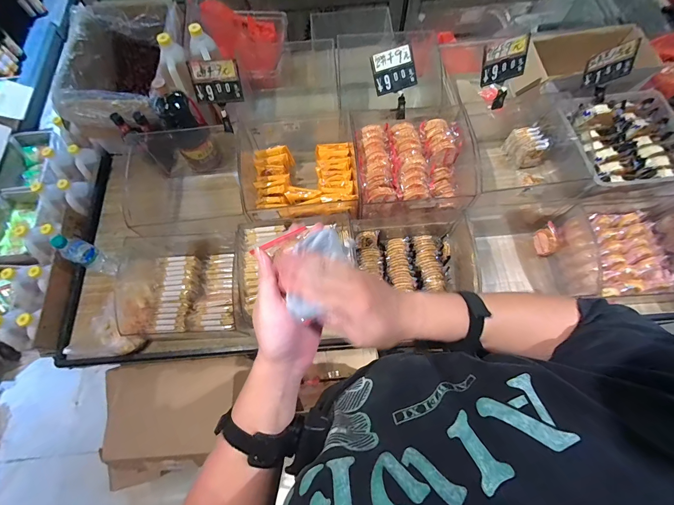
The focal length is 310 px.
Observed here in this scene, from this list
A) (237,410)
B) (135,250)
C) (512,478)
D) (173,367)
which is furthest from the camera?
(173,367)

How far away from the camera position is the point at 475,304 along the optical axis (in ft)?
1.286

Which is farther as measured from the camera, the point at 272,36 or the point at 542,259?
the point at 272,36

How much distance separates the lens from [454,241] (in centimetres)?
91.9

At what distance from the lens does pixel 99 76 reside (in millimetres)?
1133

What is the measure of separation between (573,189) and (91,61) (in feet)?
5.328

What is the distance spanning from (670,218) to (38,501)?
263.5 cm

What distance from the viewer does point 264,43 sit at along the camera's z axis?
1137mm

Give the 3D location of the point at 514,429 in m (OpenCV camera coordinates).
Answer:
(0.138, 0.138, 0.244)

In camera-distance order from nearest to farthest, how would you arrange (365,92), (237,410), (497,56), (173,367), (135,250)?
1. (237,410)
2. (497,56)
3. (135,250)
4. (173,367)
5. (365,92)

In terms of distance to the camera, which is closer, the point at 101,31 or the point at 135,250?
the point at 135,250

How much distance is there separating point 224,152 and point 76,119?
1.512ft

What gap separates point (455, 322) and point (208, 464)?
0.325 meters

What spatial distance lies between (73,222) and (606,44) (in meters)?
1.716

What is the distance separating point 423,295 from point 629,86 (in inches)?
43.84

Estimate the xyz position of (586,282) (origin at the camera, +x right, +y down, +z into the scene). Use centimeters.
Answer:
(65.5, 7.9, 81.9)

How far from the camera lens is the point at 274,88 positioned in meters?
1.111

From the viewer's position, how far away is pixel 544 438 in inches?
8.97

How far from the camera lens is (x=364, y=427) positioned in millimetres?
342

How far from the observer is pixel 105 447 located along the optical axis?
0.858 meters

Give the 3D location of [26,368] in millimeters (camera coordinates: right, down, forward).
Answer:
(-1564, 586, 1573)

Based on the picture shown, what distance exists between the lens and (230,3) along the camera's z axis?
1.527 meters

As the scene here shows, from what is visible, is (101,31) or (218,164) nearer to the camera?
(218,164)
